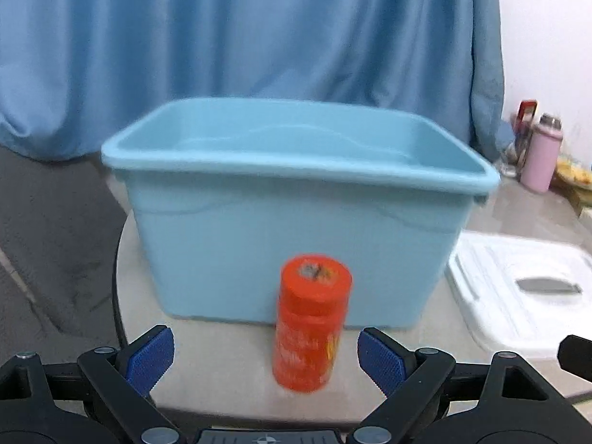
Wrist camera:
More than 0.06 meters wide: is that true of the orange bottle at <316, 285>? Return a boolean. false
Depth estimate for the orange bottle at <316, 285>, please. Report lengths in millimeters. about 229 millimeters
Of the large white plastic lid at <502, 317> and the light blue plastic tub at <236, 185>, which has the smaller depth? the light blue plastic tub
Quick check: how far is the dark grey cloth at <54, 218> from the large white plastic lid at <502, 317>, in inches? about 33.9 inches
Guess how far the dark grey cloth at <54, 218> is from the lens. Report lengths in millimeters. about 732 millimeters
